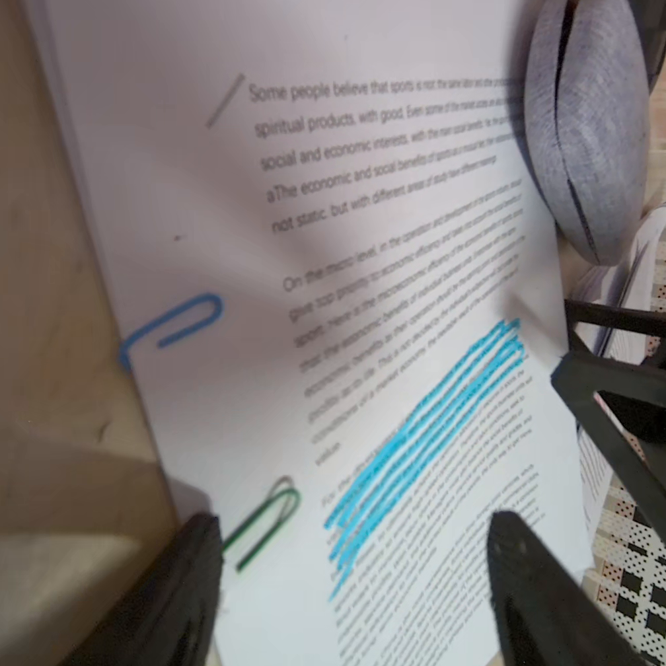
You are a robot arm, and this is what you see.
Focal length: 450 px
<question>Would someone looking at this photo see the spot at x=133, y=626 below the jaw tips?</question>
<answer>Yes.</answer>
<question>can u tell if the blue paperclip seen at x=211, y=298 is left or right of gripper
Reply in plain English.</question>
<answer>The side of the gripper that the blue paperclip seen at x=211, y=298 is on is the left.</answer>
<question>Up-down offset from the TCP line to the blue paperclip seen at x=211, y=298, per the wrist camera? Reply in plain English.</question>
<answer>In the gripper's frame, the blue paperclip seen at x=211, y=298's up/down displacement from the approach line is 1.7 inches up.</answer>
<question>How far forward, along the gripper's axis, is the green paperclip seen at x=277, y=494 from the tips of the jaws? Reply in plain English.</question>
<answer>The along-axis distance from the fingertips to the green paperclip seen at x=277, y=494 works out to 0.7 inches.</answer>
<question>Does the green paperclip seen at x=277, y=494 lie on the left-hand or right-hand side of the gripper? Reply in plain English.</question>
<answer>Relative to the gripper, the green paperclip seen at x=277, y=494 is on the left.</answer>
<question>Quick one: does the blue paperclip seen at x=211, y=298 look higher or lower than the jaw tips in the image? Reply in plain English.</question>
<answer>In the image, the blue paperclip seen at x=211, y=298 appears higher than the jaw tips.</answer>
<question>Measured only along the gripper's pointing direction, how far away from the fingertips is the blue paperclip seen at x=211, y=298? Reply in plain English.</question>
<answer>The gripper's remaining advance to be level with the blue paperclip seen at x=211, y=298 is 0.8 inches.</answer>
